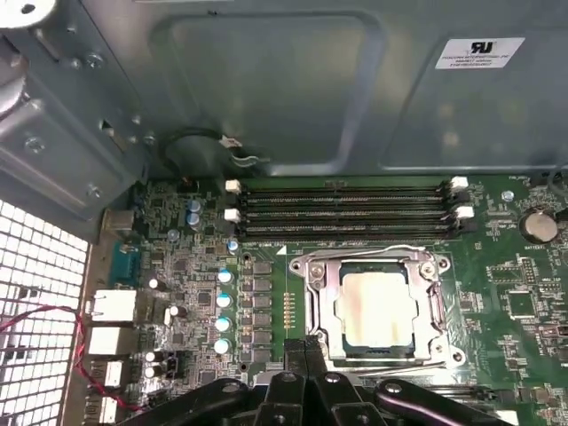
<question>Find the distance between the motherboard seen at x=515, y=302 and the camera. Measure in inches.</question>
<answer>I'd say 8.5 inches.</answer>
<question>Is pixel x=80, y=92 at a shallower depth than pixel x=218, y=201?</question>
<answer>yes</answer>
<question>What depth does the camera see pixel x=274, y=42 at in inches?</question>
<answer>Somewhere near 5.5 inches.</answer>
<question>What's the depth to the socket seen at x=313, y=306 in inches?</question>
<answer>I'd say 8.4 inches.</answer>
